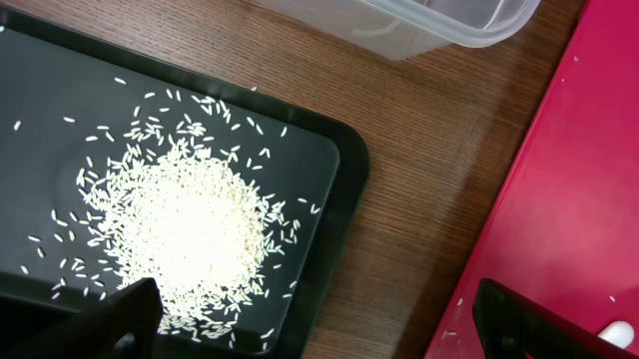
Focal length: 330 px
Report the horizontal and vertical correction that brings the gripper in line with the shallow black tray located at (303, 120).
-> Left by 1.0 centimeters and up by 1.6 centimeters
Moving forward 30 centimeters along where it's aimed, does the hand stay short of the shallow black tray located at (303, 120)?
Options: No | Yes
-> No
What's the along-axis gap between the gripper tips and the red serving tray located at (557, 245)?
Options: 12.5 centimeters | 5.8 centimeters
-> 12.5 centimeters
left shift needed to align gripper with the red serving tray located at (557, 245)?
Options: Yes | No
-> No
